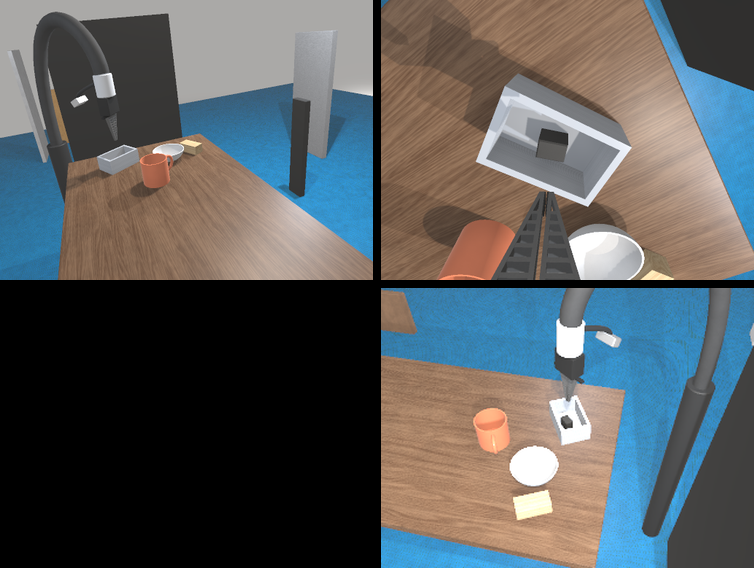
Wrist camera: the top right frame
Need the farther of the bowl at (605, 253) and point (640, 19) from the camera. Answer: The bowl at (605, 253).
Is the gap between the camera and the block at (552, 145) smaller than 40 centimeters? Answer yes or no. Answer: Yes.
Could you work out the distance between the bin at (524, 135) and the block at (552, 145)? [centimeters] Answer: Approx. 5 centimeters.
How far does the camera sit from the bin at (524, 135)? [centimeters] Answer: Approx. 26 centimeters.
What is the Euclidean distance between the mug at (477, 251) and the bowl at (605, 253)? [centimeters] Answer: Approx. 19 centimeters.
i need the depth for the mug at (477, 251)
[centimeters] Answer: Approx. 29 centimeters.
which one is more distant point (728, 32) or point (505, 195) Answer: Point (728, 32).
What's the distance between point (452, 114) and point (640, 19)? [centimeters] Answer: Approx. 22 centimeters.
